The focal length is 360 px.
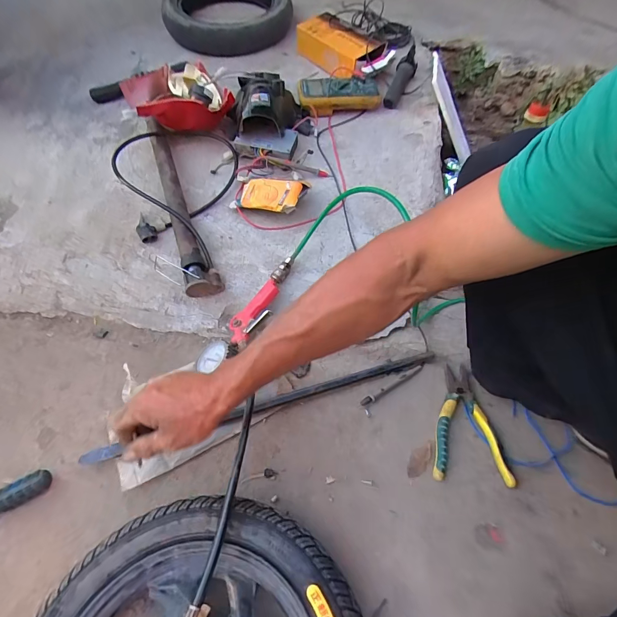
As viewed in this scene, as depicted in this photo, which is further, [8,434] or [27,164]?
[27,164]

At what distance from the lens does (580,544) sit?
0.47 m

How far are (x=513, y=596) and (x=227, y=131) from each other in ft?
3.09

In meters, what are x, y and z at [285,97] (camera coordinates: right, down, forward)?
(-0.051, -0.472, 0.802)

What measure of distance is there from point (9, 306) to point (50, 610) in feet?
1.70

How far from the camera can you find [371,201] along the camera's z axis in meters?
0.73

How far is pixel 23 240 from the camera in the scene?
0.71 m

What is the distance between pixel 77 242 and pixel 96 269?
8.0cm

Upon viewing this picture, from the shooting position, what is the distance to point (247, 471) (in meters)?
0.51

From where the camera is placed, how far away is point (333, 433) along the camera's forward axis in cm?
55.4

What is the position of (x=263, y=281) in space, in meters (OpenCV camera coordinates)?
(-0.081, -0.050, 0.649)

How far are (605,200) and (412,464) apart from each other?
1.387ft

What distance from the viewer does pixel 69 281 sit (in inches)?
26.63

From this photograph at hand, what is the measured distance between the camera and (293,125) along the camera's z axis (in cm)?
82.5

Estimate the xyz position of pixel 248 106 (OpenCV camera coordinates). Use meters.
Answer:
(-0.125, -0.420, 0.747)

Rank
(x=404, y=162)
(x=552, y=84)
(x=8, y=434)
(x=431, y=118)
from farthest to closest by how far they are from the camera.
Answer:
(x=552, y=84) > (x=431, y=118) > (x=404, y=162) > (x=8, y=434)

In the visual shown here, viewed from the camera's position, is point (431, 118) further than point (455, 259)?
Yes

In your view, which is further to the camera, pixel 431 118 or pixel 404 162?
pixel 431 118

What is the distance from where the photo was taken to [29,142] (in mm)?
834

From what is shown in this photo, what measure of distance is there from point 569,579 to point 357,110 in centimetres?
95.4

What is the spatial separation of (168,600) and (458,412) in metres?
0.46

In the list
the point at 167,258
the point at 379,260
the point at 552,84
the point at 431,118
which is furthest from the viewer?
the point at 552,84

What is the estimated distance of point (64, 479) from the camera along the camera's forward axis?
49.7cm
